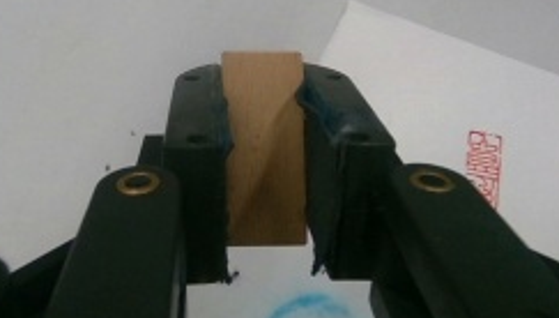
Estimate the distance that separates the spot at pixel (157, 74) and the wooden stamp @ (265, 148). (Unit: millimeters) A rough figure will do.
approx 130 millimeters
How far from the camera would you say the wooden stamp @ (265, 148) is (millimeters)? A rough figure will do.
Maybe 103 millimeters.
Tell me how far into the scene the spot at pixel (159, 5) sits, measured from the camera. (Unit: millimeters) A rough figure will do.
I'd say 228 millimeters.
